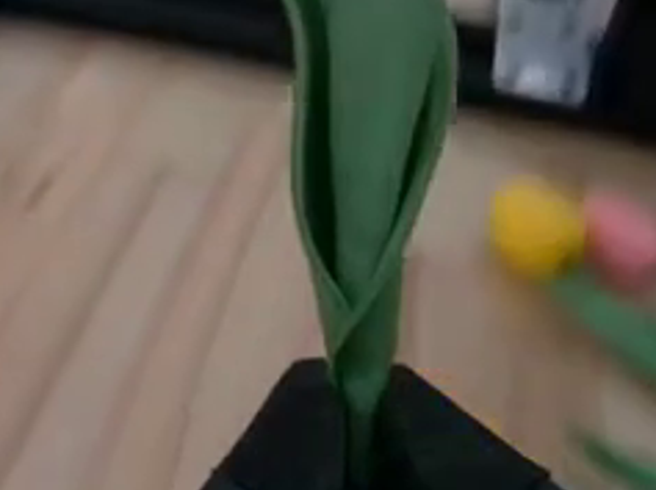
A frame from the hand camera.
Is the 8 cm opening of the gripper too small for the yellow bud? True or false? false
Assuming the camera doesn't move, which way should the yellow bud be pushed sideways so it sits in the horizontal centre of the image? left
